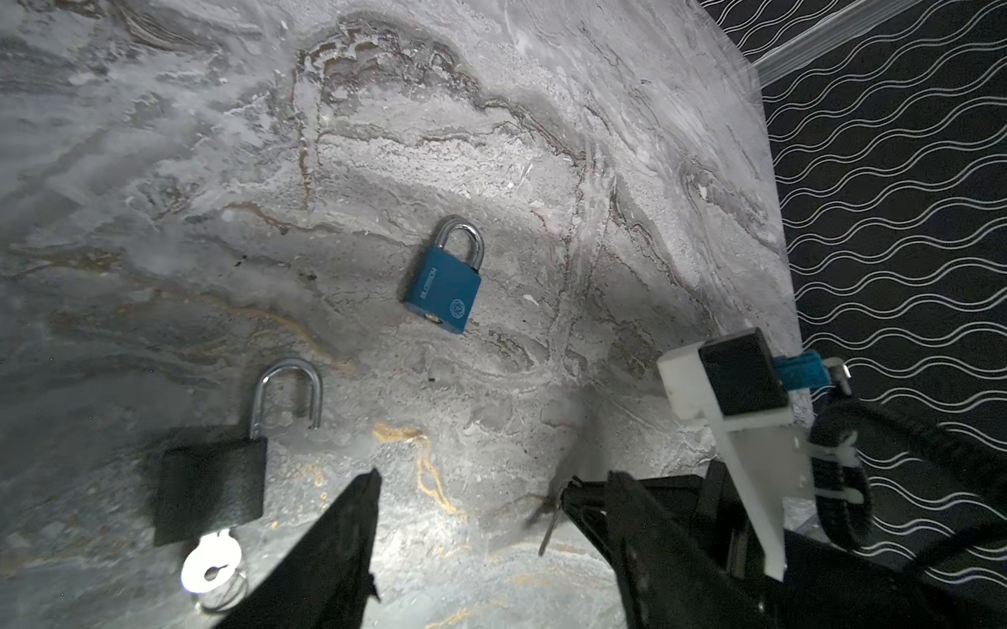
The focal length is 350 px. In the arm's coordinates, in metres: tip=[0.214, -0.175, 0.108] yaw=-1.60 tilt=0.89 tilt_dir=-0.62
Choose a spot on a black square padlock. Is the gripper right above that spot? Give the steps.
Black square padlock: pixel (210, 485)
Spot straight below the gripper: (374, 447)
Gap right in the image ≈ -0.062 m
Gap up in the image ≈ -0.006 m
Image right, in the arm's axes = (cos(yaw), sin(yaw)) = (cos(-1.60), sin(-1.60)) = (-0.029, -1.000)
Image up, in the arm's axes = (-sin(yaw), cos(yaw)) = (1.000, -0.029)
Move = gap right × image right + gap up × image up = -0.062 × (-0.029, -1.000) + (-0.006) × (1.000, -0.029) = (-0.004, 0.062) m
Target = tip + move = (0.214, -0.175) + (-0.004, 0.062) = (0.210, -0.113) m
Distance to move = √((-0.004)² + 0.062²) = 0.062 m
Lined up (within 0.02 m)? 0.062 ≥ 0.02, so no
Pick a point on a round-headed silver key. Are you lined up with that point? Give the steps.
Round-headed silver key: pixel (210, 561)
Spot straight below the gripper: (374, 447)
Gap right in the image ≈ -0.058 m
Gap up in the image ≈ -0.033 m
Image right, in the arm's axes = (cos(yaw), sin(yaw)) = (cos(-1.60), sin(-1.60)) = (-0.029, -1.000)
Image up, in the arm's axes = (-sin(yaw), cos(yaw)) = (1.000, -0.029)
Move = gap right × image right + gap up × image up = -0.058 × (-0.029, -1.000) + (-0.033) × (1.000, -0.029) = (-0.031, 0.059) m
Target = tip + move = (0.214, -0.175) + (-0.031, 0.059) = (0.183, -0.116) m
Distance to move = √((-0.031)² + 0.059²) = 0.067 m
Lined up (within 0.02 m)? 0.067 ≥ 0.02, so no
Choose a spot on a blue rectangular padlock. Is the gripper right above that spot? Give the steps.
Blue rectangular padlock: pixel (443, 286)
Spot straight below the gripper: (374, 447)
Gap right in the image ≈ 0.027 m
Gap up in the image ≈ 0.077 m
Image right, in the arm's axes = (cos(yaw), sin(yaw)) = (cos(-1.60), sin(-1.60)) = (-0.029, -1.000)
Image up, in the arm's axes = (-sin(yaw), cos(yaw)) = (1.000, -0.029)
Move = gap right × image right + gap up × image up = 0.027 × (-0.029, -1.000) + 0.077 × (1.000, -0.029) = (0.076, -0.029) m
Target = tip + move = (0.214, -0.175) + (0.076, -0.029) = (0.290, -0.204) m
Distance to move = √(0.076² + (-0.029)²) = 0.081 m
Lined up (within 0.02 m)? 0.081 ≥ 0.02, so no
